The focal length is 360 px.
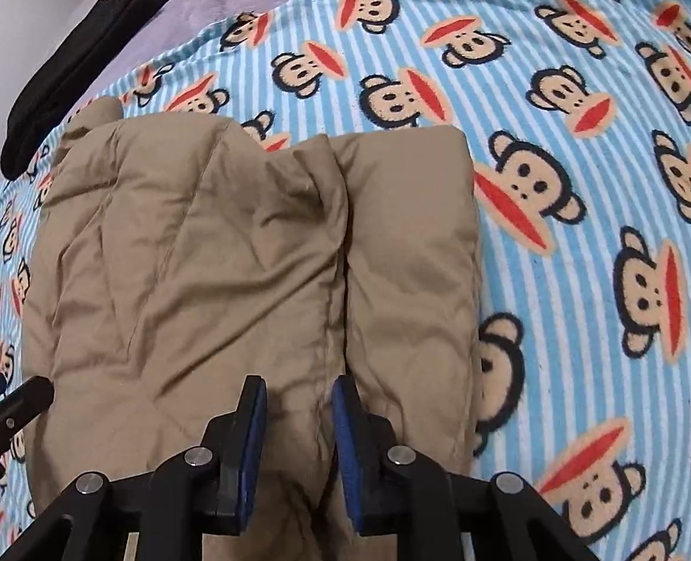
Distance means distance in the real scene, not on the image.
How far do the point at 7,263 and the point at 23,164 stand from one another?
0.21 meters

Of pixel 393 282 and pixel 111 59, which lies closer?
pixel 393 282

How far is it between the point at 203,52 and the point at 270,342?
0.36 m

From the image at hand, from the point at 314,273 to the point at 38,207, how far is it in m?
0.45

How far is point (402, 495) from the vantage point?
0.07 meters

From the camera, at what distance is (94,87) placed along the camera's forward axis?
427 mm

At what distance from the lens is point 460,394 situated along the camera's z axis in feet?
0.39

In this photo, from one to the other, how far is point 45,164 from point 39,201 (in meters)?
0.08

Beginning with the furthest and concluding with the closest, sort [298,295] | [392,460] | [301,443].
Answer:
[298,295]
[301,443]
[392,460]

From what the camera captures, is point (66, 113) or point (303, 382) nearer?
point (303, 382)

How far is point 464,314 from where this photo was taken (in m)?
0.13

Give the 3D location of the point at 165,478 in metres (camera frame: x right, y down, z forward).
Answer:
(-0.038, 0.043, 0.062)

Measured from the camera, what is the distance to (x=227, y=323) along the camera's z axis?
5.70 inches

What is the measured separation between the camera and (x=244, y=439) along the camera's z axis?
81 mm

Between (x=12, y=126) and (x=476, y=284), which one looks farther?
(x=12, y=126)

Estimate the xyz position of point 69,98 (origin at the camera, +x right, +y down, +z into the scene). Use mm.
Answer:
(-467, -332, 431)

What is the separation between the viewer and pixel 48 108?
0.41 metres

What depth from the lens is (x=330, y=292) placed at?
0.15 meters

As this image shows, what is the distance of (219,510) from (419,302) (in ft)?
0.34

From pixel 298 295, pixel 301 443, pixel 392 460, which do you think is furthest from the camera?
pixel 298 295

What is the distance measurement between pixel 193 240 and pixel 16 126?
61.1 centimetres

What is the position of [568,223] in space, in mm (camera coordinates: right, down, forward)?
(130, -34, 178)

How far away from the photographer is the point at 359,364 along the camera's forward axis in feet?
0.44
